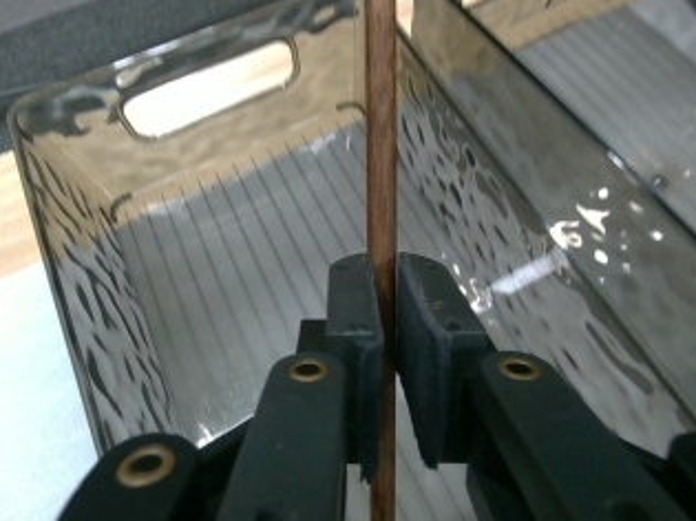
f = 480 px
the brown chopstick at [383, 129] depth (from camera):
8.9 cm
pixel [177, 193] depth (from camera):
25.0 cm
pixel [387, 500] z distance from camera:
9.4 cm
lens-to-pixel [621, 274] distance:
19.0 cm
range to pixel [604, 215]:
18.2 cm
